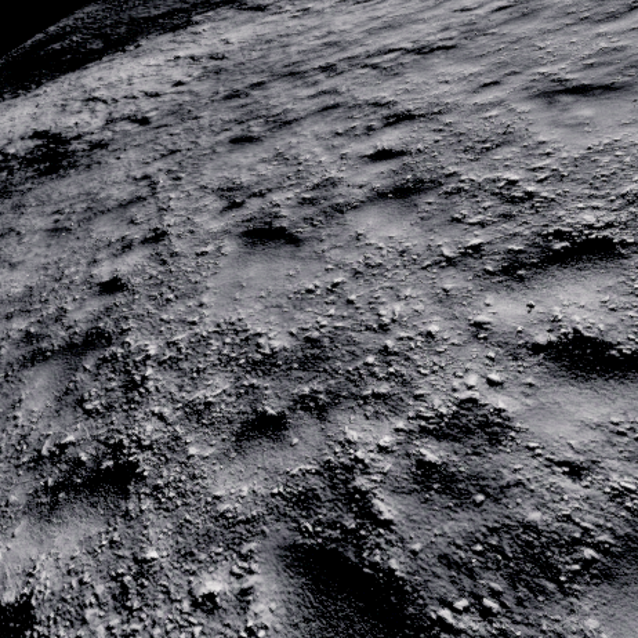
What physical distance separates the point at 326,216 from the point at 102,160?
9501 millimetres

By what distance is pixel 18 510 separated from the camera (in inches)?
154

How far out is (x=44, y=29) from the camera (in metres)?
40.9

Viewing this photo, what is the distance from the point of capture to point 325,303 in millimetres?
4110

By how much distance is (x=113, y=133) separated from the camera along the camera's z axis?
47.2 feet

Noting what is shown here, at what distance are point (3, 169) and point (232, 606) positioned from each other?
1916 cm

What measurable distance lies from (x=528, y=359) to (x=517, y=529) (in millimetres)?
1080

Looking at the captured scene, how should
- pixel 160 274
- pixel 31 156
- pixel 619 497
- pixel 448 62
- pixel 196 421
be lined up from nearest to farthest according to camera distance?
1. pixel 619 497
2. pixel 196 421
3. pixel 160 274
4. pixel 448 62
5. pixel 31 156

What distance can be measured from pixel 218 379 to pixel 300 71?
32.8ft

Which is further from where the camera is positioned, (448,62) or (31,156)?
(31,156)

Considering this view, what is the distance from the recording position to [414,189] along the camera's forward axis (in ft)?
16.1

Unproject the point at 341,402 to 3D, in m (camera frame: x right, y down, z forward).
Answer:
(0.18, 0.61, 3.25)

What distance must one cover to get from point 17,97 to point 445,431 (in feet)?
114

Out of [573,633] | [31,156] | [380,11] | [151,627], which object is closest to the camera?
[573,633]

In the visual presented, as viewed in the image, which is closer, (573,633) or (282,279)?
(573,633)

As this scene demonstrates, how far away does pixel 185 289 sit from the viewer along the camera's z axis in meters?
5.36

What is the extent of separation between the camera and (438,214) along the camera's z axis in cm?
438

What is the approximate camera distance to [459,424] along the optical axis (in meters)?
2.74

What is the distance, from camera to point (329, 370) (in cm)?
351

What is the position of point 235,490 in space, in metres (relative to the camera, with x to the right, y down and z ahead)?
(-0.56, 1.17, 3.12)

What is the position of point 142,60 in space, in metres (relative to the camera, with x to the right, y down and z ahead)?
(-8.64, -12.89, 22.31)

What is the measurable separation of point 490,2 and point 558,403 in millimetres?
10398
